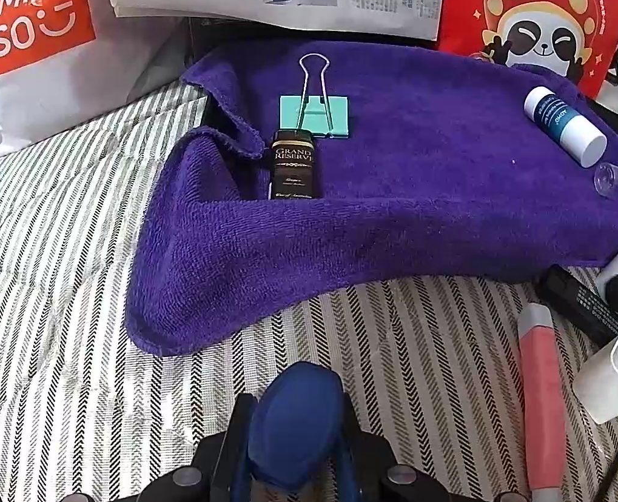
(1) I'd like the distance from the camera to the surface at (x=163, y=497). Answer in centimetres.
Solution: 5.9 centimetres.
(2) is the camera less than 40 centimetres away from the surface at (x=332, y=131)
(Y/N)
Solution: Y.
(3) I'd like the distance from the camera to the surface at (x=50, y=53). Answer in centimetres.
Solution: 18.5 centimetres.
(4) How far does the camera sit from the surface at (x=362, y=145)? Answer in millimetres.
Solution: 219 millimetres.
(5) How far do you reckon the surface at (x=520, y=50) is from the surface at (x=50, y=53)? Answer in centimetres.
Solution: 39.3 centimetres.
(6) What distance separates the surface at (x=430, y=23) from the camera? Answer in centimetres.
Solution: 27.0 centimetres.
